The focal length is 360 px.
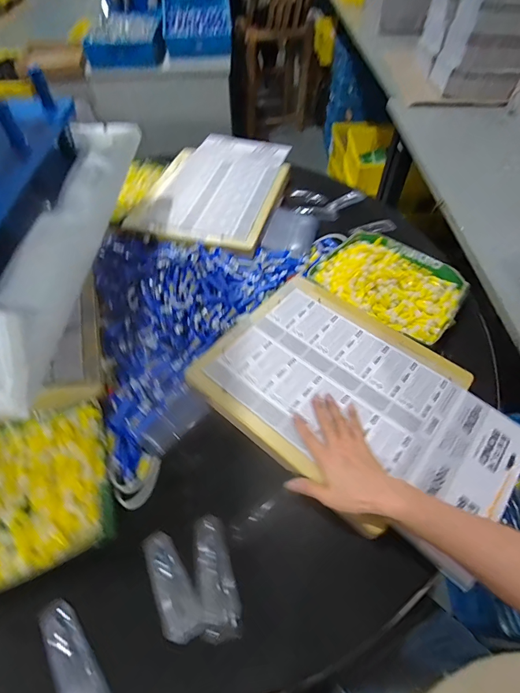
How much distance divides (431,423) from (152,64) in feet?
8.486

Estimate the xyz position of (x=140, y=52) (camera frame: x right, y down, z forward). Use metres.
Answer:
(-0.676, -1.669, 2.039)

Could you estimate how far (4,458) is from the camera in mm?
499

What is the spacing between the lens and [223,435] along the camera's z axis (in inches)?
21.17

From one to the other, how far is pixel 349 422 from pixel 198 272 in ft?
1.277

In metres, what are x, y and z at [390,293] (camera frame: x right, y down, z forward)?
(0.254, -0.104, 0.698)

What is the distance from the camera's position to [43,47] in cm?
203.4

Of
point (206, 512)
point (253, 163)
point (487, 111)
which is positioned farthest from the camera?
point (487, 111)

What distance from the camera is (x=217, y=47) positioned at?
211.9cm

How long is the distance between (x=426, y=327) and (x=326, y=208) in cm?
43.6

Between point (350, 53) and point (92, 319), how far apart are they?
2.371 metres

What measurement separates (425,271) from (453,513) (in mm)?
500

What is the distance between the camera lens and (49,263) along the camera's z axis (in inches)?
19.74

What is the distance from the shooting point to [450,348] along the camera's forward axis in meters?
0.658

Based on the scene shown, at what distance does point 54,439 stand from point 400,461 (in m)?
0.475

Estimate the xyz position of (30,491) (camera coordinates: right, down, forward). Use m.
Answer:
(-0.300, 0.190, 0.470)

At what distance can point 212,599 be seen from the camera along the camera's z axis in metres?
0.412

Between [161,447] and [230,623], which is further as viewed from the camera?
[161,447]

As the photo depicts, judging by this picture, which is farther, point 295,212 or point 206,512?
point 295,212

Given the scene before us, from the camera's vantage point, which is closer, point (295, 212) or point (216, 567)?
point (216, 567)

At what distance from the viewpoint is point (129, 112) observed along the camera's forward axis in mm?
2264

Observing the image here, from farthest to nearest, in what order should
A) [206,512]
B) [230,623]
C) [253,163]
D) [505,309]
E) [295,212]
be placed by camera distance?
[253,163], [295,212], [505,309], [206,512], [230,623]

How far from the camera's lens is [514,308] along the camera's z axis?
68.2 cm
